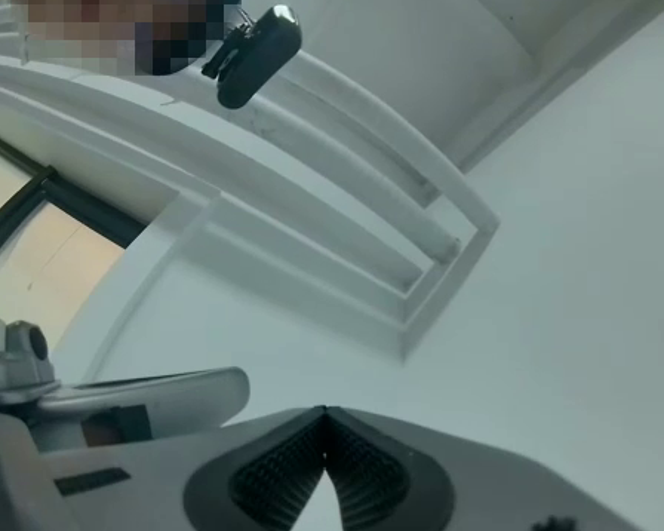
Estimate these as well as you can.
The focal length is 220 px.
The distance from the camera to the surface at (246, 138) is 792 millimeters.
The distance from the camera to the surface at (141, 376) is 399 millimeters.
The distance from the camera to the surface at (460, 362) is 613 millimeters.
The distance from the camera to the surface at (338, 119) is 1606 millimeters.
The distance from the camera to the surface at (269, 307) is 698 millimeters.
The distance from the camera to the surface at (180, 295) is 565 millimeters.
